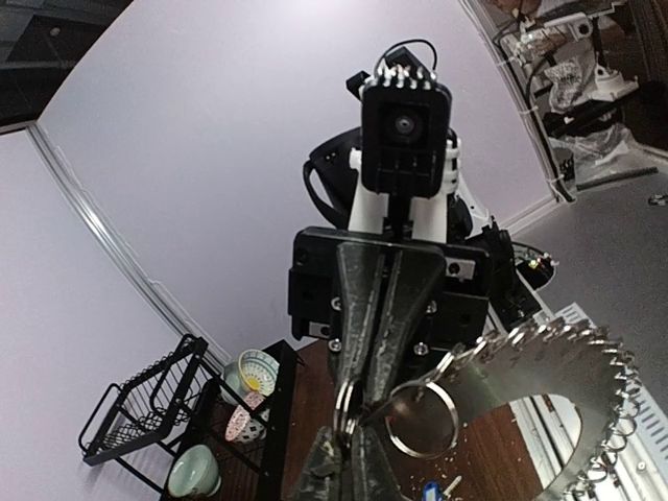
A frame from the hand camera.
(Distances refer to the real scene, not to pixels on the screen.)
Point column 199, row 351 and point column 248, row 237 sit about 35 cm from each other.
Taking depth into account, point column 193, row 152 and point column 74, row 479 are 72 cm apart.
From where the picture was taken, point column 199, row 351 is about 51 cm away.
Point column 53, row 136 has a depth from the camera of 68 cm.
From point column 53, row 136 to point column 125, row 334 it is 57 cm.
